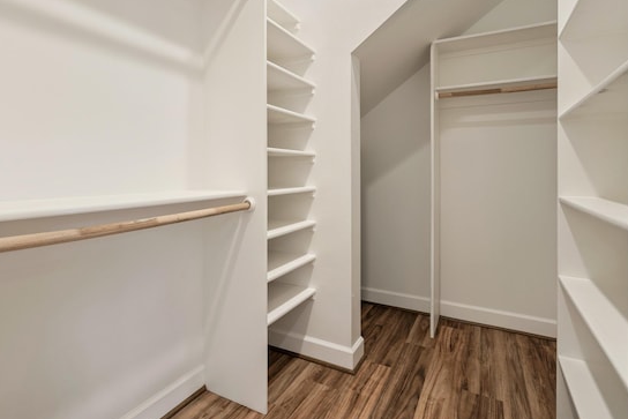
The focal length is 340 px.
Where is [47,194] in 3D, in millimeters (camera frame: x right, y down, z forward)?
(-856, -49, 1034)

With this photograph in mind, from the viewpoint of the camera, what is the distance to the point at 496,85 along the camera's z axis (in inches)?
92.3

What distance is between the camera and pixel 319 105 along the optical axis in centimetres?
198

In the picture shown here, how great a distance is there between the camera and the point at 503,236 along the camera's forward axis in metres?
2.53

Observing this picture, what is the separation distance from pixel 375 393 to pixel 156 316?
116cm

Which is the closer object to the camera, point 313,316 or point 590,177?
point 590,177

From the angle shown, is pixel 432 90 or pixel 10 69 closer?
pixel 10 69

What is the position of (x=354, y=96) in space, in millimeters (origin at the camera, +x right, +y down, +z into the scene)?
(233, -655, 1951)

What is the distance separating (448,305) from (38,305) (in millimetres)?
2580

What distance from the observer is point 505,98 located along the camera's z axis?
7.93 ft

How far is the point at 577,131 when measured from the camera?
4.67ft

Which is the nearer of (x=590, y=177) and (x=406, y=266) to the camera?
(x=590, y=177)

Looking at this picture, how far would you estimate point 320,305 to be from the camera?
2074 millimetres

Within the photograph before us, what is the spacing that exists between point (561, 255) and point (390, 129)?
1.64 metres

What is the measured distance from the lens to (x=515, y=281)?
98.9 inches

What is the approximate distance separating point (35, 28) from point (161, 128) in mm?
531

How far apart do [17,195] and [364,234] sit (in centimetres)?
247

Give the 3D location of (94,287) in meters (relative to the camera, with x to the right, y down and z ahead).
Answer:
(-0.80, 0.29, 1.19)

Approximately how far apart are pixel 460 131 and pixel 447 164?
26 centimetres

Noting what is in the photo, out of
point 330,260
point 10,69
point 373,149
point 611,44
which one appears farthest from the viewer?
point 373,149

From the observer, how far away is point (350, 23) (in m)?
1.87

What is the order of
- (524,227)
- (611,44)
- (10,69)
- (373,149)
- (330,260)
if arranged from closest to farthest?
(10,69) < (611,44) < (330,260) < (524,227) < (373,149)

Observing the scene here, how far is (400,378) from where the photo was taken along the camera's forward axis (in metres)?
1.91
